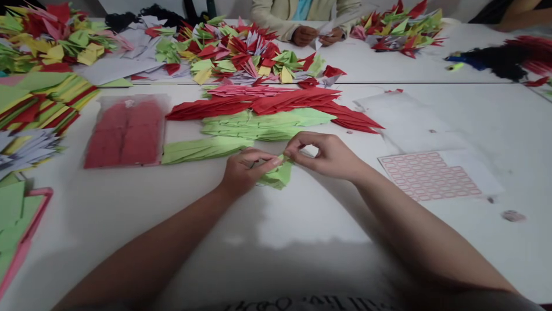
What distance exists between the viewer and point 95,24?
454mm

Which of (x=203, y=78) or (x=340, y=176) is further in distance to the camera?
(x=203, y=78)

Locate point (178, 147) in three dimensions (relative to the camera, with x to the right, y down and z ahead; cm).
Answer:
(-20.4, -2.1, 36.5)

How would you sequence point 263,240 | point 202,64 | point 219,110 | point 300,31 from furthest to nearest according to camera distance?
point 300,31, point 202,64, point 219,110, point 263,240

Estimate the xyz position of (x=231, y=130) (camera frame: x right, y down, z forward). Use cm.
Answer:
(-9.9, -7.3, 39.1)

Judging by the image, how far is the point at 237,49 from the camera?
0.47 m

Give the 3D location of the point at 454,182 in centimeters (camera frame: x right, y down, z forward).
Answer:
(35.9, 6.6, 42.8)

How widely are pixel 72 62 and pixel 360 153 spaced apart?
84.8 cm

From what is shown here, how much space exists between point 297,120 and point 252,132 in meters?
0.10

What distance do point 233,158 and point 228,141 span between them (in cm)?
10.3

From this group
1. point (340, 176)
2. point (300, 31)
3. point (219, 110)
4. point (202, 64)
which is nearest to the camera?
point (340, 176)

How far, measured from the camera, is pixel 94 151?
1.069 ft

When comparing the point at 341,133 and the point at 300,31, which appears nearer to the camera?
the point at 341,133

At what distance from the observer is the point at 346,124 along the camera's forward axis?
1.463 feet

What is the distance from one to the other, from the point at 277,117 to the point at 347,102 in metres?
0.24

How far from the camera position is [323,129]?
0.45 meters

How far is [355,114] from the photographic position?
45.0 centimetres

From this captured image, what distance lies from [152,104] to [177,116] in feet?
0.25

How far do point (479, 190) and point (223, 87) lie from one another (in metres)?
0.60

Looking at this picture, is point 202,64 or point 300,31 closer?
point 202,64

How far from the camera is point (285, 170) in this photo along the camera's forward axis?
323 mm

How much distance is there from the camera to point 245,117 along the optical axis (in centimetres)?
39.2

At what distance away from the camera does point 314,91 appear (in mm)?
424
